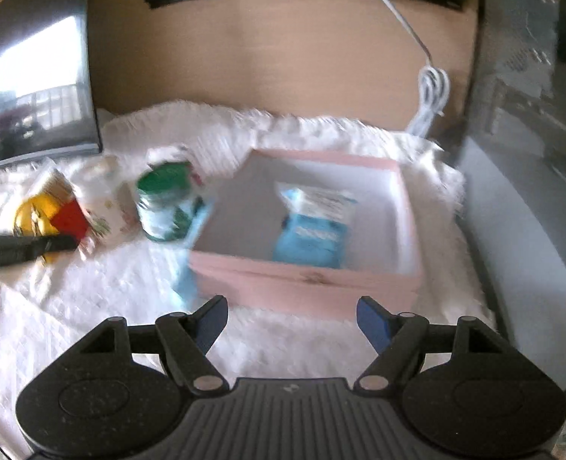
**How far into the scene is the fluffy white cover near (99, 300), counting from the camera? No need to be exact. Tell me briefly.**
It's about 0.26 meters away.

**Find the depth of the green-lidded tub near (165, 206). No need to be exact. Tell me briefly.**
Somewhere near 0.28 meters.

**What is the distance between the camera and the blue-and-white soft packet near (312, 224)? No need to be exact. Tell me briefly.**
Estimated at 0.27 meters.

**Work out how far the surface at (156, 33) is from the camera's viewpoint. No need to be exact. Tell me briefly.**
Looks like 0.35 meters.

**Tell me how far into the scene the pink box near (306, 281) sits, measured from the camera. No need to be exact. Tell me briefly.**
Roughly 0.21 meters.

**Could you estimate how far the yellow-and-red pack near (52, 215) is from the camera? No need to be exact. Tell me briefly.**
0.30 meters, roughly.

**I want to know how far the surface at (278, 50) is from the camera. No need to be exact. Tell me briefly.**
I'd say 0.36 meters.

**How far is the surface at (499, 370) from me, looking through this camera? No need to be exact. Tell me briefly.**
Somewhere near 0.05 meters.

